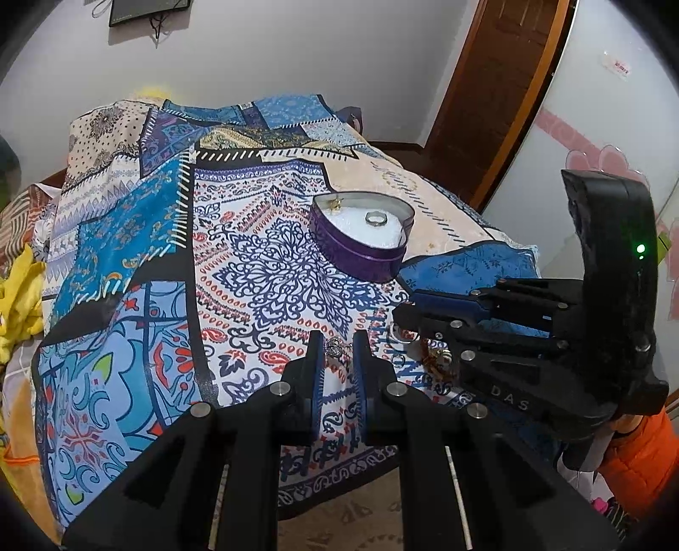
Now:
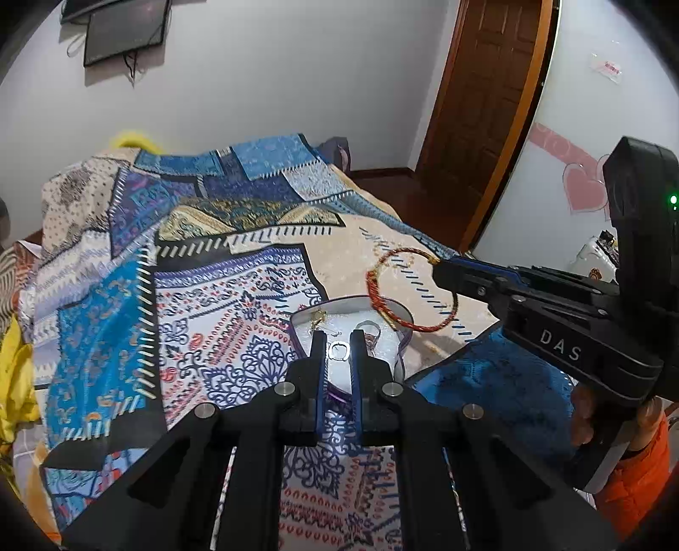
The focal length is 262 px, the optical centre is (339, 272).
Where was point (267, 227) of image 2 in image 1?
[293, 148]
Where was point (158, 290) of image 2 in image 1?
[196, 181]
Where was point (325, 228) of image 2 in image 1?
[341, 156]
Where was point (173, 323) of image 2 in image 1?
[207, 206]
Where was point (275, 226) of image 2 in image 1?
[300, 148]
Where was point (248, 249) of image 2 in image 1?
[277, 160]
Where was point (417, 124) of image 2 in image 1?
[430, 103]
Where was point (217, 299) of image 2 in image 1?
[248, 190]
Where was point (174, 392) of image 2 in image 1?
[203, 247]
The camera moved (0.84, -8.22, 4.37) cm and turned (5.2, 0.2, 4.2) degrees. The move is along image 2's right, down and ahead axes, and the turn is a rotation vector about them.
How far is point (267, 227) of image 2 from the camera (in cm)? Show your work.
Match in image 1: (293, 148)
Lens distortion: too large to triangulate
Depth by eye ≈ 29.2 cm
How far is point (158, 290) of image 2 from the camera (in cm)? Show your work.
Match in image 1: (196, 181)
Lens distortion: too large to triangulate
Depth by eye ≈ 20.1 cm
